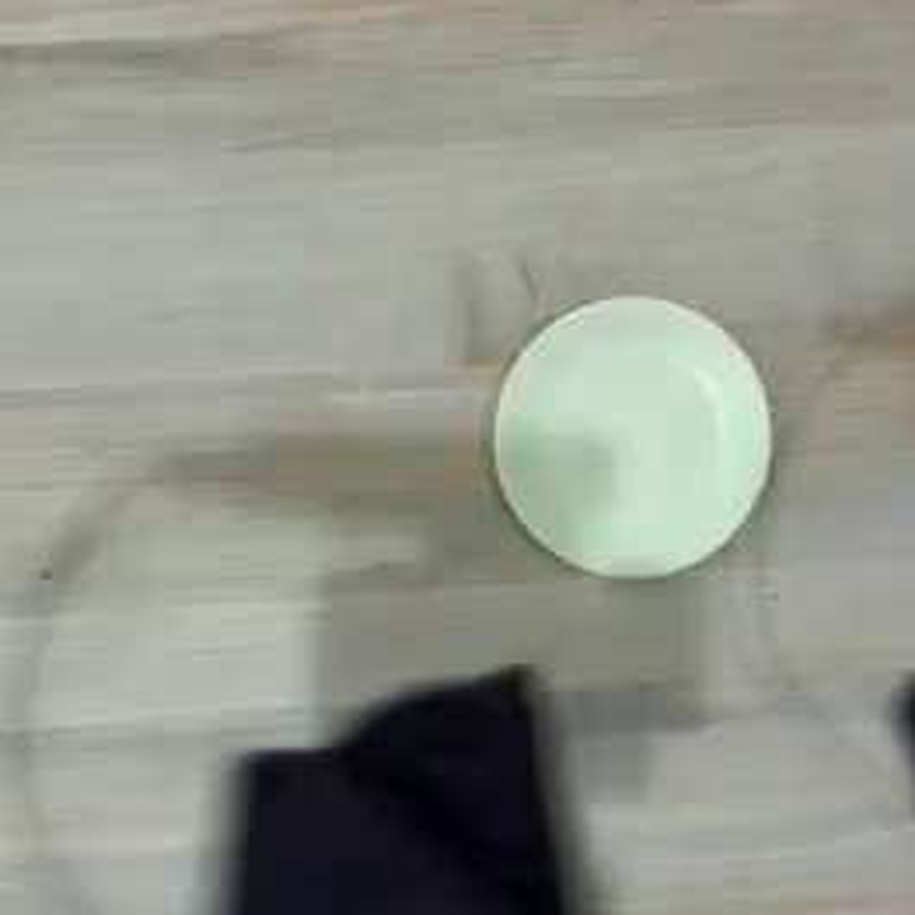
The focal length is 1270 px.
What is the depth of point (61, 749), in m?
0.525
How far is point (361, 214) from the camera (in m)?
0.521
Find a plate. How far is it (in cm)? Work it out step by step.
Location: (630, 438)
Edges: (490, 438), (773, 438)
Apparent size = 773 - 490 = 283 px
Actual size ≈ 11.8 cm
Distance = focal length · actual size / apparent size = 1270 · 11.8 / 283 = 53.0 cm
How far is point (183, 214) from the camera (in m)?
0.517
